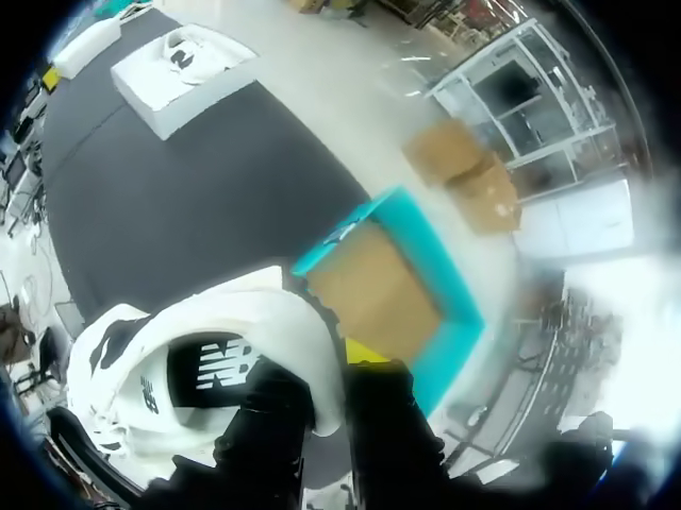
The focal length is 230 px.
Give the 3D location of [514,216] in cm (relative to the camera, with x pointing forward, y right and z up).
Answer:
(145.4, 156.2, 35.9)

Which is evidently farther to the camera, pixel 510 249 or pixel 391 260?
pixel 510 249

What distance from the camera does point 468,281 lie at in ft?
5.869

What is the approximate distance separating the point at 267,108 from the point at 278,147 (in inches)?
4.96

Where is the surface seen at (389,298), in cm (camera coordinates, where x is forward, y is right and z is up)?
(52.0, 13.4, -9.6)

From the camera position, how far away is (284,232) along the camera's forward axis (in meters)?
0.445

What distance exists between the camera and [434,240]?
0.401m

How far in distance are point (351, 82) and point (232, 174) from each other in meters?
1.867

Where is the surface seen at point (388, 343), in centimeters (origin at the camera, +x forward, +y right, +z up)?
(50.8, 13.4, -20.9)

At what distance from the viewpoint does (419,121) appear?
1816 millimetres

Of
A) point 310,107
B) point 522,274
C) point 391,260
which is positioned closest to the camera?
point 391,260

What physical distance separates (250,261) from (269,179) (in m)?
0.179

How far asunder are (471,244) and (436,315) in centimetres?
167.4

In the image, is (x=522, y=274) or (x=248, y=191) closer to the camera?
(x=248, y=191)

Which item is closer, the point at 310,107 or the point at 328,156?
the point at 328,156

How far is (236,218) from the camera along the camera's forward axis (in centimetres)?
41.1

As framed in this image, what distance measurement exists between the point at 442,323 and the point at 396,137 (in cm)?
163.6

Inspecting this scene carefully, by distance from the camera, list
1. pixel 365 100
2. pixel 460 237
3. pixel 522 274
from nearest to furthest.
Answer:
pixel 365 100 → pixel 460 237 → pixel 522 274

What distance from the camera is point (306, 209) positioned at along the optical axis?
467 mm

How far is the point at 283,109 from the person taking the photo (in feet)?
1.540

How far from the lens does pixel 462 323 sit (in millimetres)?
508

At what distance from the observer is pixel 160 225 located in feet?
1.141

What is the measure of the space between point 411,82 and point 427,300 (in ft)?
8.653
